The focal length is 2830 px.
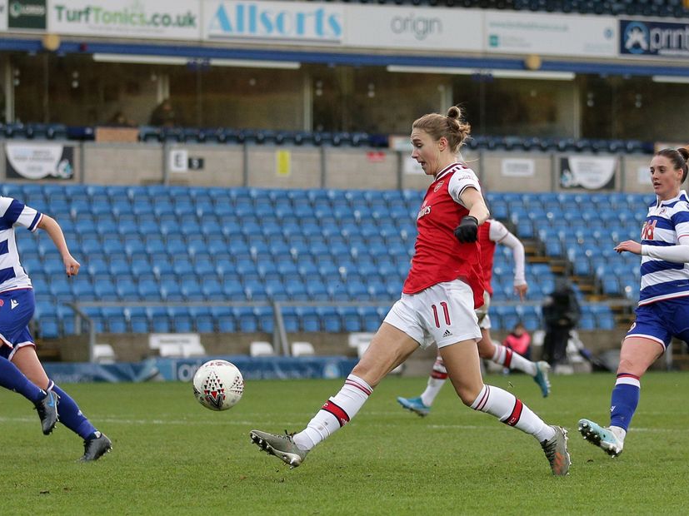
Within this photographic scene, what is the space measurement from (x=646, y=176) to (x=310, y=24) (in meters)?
9.59

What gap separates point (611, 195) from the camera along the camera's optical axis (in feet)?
230

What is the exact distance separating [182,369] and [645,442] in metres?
25.7

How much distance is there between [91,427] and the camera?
63.4 ft

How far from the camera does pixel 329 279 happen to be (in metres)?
56.2

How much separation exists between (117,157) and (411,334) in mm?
47264

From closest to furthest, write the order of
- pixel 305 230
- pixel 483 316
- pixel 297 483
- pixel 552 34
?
pixel 297 483 < pixel 483 316 < pixel 305 230 < pixel 552 34

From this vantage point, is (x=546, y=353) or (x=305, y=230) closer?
(x=546, y=353)

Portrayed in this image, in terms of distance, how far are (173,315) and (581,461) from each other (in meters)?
32.4

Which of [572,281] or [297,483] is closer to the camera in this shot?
[297,483]

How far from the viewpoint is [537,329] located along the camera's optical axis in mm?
53817

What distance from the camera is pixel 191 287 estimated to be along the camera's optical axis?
5337cm

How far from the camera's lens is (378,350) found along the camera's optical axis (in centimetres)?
1626

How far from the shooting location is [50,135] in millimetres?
63929

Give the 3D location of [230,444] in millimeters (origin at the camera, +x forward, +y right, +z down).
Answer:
(21789, -877, 1437)

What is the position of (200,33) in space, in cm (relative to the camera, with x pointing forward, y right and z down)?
(6790, -345, -538)

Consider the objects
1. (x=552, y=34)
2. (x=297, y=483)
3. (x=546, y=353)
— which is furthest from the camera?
(x=552, y=34)

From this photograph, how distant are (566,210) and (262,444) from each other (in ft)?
171

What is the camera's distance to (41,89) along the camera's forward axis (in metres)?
69.4

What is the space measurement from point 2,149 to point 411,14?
1400 centimetres

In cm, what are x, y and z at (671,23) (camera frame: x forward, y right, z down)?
(7537, 869, -624)

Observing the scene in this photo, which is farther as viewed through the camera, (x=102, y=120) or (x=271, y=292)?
(x=102, y=120)

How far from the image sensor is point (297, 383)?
4373 centimetres
